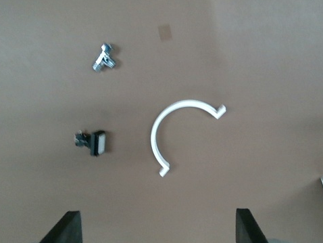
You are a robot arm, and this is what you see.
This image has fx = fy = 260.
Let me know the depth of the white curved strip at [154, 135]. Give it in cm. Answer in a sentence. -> The estimated depth of the white curved strip at [154, 135] from the camera is 55.5 cm.
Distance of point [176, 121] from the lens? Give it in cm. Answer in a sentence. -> The distance between the lens and point [176, 121] is 55.6 cm.
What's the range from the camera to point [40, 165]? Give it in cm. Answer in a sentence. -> Point [40, 165] is at a depth of 61.0 cm.
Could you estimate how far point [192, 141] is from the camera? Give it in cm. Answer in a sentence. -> From the viewpoint of this photo, point [192, 141] is 56.2 cm away.
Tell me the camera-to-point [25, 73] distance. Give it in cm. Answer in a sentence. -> In this image, the depth of point [25, 73] is roughly 56.4 cm.
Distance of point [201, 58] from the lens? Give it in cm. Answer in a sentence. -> Point [201, 58] sits 52.1 cm from the camera.
